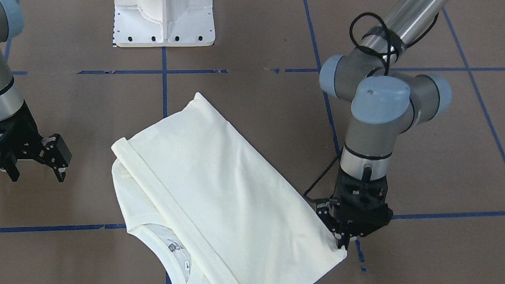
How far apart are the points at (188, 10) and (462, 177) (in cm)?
78.8
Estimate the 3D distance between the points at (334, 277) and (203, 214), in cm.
29.4
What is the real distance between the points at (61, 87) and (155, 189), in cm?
35.9
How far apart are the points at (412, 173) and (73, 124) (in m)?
0.791
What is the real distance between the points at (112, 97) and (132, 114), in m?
0.069
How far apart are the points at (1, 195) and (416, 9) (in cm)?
90.1
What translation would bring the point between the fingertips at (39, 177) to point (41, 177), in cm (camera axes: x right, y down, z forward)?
-3.9, 0.0, 11.0
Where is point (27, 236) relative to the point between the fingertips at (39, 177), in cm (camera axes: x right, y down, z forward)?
-4.7, 12.0, 5.4
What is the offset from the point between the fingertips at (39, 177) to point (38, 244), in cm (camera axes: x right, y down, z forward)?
-2.1, 13.6, 4.9
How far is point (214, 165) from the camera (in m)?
0.882
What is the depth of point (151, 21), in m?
1.043
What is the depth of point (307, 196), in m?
0.866
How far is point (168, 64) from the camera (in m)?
1.009
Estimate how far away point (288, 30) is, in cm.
107.3
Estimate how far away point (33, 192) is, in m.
0.849
